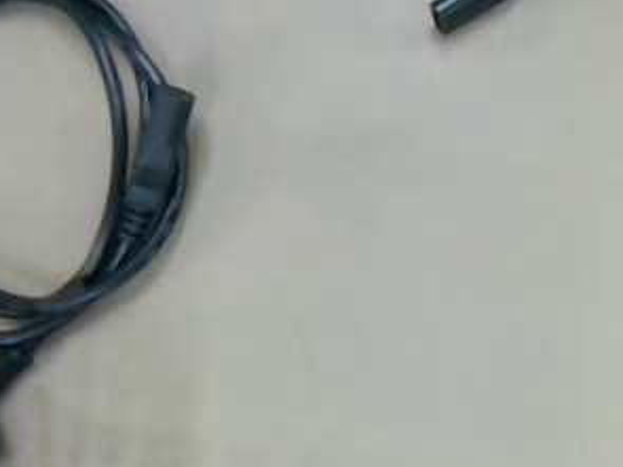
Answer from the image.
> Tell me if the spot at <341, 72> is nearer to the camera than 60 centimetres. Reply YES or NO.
YES
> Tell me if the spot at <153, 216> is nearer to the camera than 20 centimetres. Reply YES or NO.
NO
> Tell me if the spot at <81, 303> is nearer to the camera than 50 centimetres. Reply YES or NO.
YES
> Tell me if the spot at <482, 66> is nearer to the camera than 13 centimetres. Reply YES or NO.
NO
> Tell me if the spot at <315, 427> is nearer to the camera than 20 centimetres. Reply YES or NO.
NO
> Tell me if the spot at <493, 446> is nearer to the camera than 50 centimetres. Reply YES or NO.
YES
